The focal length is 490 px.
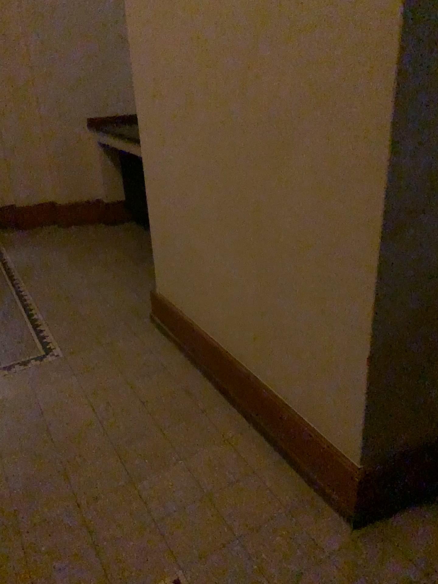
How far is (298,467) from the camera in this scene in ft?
5.82

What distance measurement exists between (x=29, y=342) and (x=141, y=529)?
1.47 meters

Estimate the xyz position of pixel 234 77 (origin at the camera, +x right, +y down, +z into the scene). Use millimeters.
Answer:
(56, -683, 1595)

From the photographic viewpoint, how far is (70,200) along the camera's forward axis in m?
4.70

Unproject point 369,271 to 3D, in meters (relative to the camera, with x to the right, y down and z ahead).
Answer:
(0.40, -0.04, 1.28)

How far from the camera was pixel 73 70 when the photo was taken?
423cm

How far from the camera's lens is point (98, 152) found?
178 inches

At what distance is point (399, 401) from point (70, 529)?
3.75 feet

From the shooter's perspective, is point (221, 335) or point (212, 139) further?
point (221, 335)

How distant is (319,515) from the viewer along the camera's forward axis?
162 cm

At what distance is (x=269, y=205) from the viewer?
5.26ft

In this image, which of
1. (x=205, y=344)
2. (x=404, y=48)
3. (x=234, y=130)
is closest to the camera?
(x=404, y=48)

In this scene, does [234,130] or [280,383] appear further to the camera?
[280,383]

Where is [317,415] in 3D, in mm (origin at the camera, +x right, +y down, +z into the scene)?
(339, 444, 1664)

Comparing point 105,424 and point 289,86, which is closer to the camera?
point 289,86

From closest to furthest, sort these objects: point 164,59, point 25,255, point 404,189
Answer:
point 404,189, point 164,59, point 25,255

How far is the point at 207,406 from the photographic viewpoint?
216 cm

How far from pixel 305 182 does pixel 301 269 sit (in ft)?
0.91

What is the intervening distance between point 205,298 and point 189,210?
410 millimetres

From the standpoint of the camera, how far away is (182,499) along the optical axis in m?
1.70

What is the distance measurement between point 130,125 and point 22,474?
313 cm

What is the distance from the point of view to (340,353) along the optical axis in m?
1.48

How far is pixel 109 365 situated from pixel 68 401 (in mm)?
313
